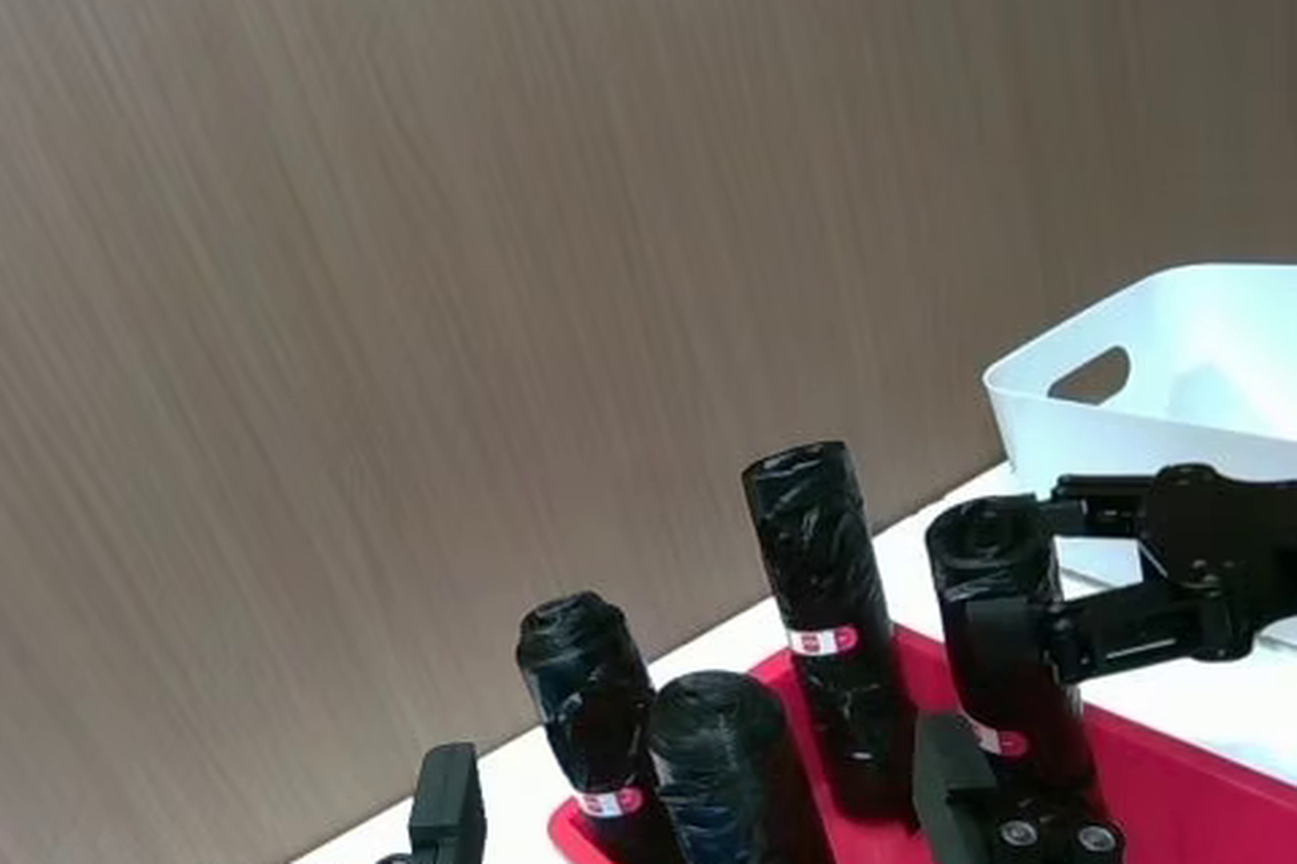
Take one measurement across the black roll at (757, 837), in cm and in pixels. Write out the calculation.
Actual size ≈ 4.2 cm
Opposite edges: (686, 861), (822, 816)
Size in pixels = √((822 − 686)² + (861 − 816)²) = 143 px
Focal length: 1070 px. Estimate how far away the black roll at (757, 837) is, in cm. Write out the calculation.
Depth = focal length × actual size / size in pixels = 1070 × 4.2 / 143 = 31.4 cm
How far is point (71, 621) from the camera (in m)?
0.498
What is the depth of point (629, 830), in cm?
39.4
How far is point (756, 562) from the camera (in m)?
0.670
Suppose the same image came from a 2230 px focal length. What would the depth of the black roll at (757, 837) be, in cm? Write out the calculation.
Depth = focal length × actual size / size in pixels = 2230 × 4.2 / 143 = 65.5 cm
